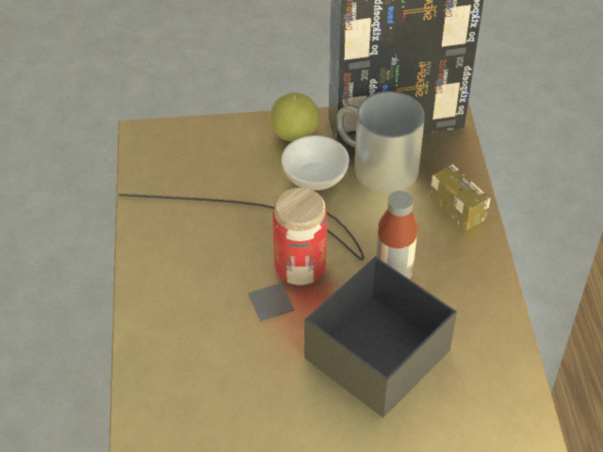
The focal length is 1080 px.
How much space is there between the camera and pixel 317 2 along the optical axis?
3.282 m

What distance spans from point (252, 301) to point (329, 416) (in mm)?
194

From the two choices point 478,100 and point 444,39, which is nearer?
point 444,39

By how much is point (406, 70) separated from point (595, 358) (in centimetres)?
81.6

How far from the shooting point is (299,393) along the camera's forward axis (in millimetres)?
1301

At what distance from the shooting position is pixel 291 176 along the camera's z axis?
1.487 meters

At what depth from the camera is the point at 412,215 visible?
4.309 ft

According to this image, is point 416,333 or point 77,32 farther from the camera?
point 77,32

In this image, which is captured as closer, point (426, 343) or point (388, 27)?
point (426, 343)

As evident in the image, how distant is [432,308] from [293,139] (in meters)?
0.376

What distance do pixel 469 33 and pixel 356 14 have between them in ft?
0.554

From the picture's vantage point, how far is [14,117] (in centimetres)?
295.5

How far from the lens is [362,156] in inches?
58.63

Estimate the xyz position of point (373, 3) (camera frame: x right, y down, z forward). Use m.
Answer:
(0.093, -0.287, 1.391)

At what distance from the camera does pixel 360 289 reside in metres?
1.347

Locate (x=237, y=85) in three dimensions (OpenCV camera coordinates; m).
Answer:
(-0.179, -0.396, 3.037)

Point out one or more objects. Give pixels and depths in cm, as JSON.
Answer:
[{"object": "bowl", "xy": [315, 162], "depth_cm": 154.9}]

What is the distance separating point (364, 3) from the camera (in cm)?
138.8
